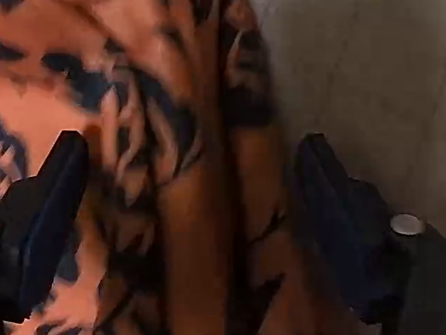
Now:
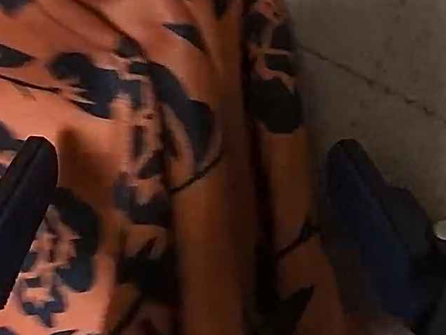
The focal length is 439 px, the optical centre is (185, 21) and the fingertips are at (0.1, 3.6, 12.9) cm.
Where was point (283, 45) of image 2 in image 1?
[252, 46]
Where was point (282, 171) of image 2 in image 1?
[251, 165]
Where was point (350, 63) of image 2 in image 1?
[314, 62]
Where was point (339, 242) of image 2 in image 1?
[308, 234]
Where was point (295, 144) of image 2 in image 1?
[265, 140]
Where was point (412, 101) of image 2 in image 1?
[371, 96]
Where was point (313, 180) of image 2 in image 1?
[283, 174]
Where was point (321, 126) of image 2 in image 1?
[289, 122]
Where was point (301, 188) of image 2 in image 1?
[271, 182]
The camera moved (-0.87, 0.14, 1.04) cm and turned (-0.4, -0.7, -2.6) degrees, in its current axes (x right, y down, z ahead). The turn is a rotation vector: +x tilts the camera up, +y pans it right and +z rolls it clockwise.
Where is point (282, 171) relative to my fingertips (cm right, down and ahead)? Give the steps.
Same point in image 1: (251, 165)
Lens distortion: too large to triangulate
Depth ≈ 11.6 cm
Right of the camera ≈ 2.7 cm
Down from the camera ≈ 4.2 cm
Offset = (right, down, depth) - fingertips = (2.7, 4.2, 11.6) - (0.1, 3.6, 12.9) = (2.6, 0.6, -1.3) cm
Would closing now pinch that exact spot? maybe
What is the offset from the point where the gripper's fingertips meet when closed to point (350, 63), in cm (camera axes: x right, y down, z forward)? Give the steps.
Same point in image 1: (314, 62)
Lens distortion: too large to triangulate
Depth ≈ 13.0 cm
Right of the camera ≈ 5.2 cm
Down from the camera ≈ 1.3 cm
Offset = (right, down, depth) - fingertips = (5.2, 1.3, 13.0) - (0.1, 3.6, 12.9) = (5.1, -2.3, 0.1) cm
Would closing now pinch that exact spot? no
